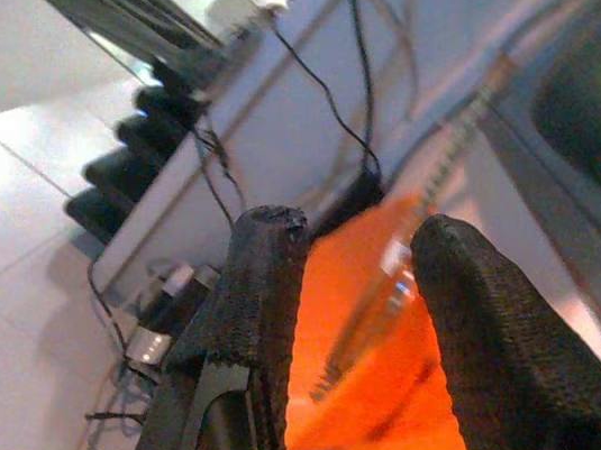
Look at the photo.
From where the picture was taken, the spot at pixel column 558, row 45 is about 42.4 cm away.
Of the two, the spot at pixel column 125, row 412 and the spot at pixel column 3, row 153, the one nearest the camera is the spot at pixel column 125, row 412.
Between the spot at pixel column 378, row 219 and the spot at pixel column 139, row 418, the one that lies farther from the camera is the spot at pixel column 139, row 418.
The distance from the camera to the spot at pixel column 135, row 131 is 71.8 cm.
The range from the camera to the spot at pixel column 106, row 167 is 75.0 cm.
